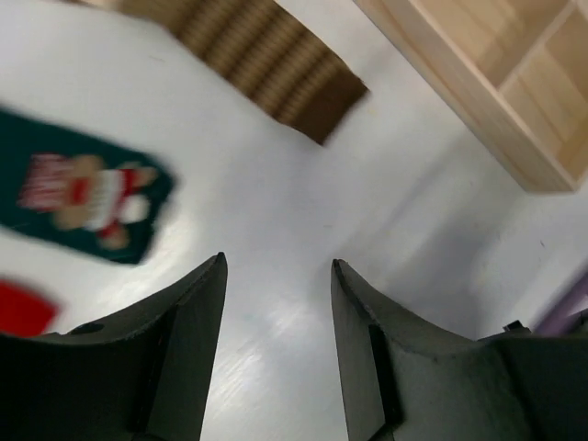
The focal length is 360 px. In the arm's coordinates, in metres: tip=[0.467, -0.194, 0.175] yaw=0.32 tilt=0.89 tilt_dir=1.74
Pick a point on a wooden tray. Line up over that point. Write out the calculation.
Wooden tray: at (505, 62)
Going straight down, the gripper lands at: (252, 243)
Offset right in the picture ≈ 0.225 m
Offset up in the picture ≈ 0.168 m
Picture right, in the arm's axes = (cos(yaw), sin(yaw)) = (cos(0.32), sin(0.32)) = (0.949, 0.315)
Picture up, in the arm's axes = (-sin(yaw), cos(yaw)) = (-0.315, 0.949)
Move = offset right * picture right + offset up * picture up = 0.225 * (0.949, 0.315) + 0.168 * (-0.315, 0.949) = (0.161, 0.230) m
New position = tip + move = (0.467, -0.194) + (0.161, 0.230) = (0.628, 0.036) m
Length of the move = sqrt(0.161^2 + 0.230^2) = 0.281 m
Lined up already (within 0.02 m)? 0.281 >= 0.02, so no
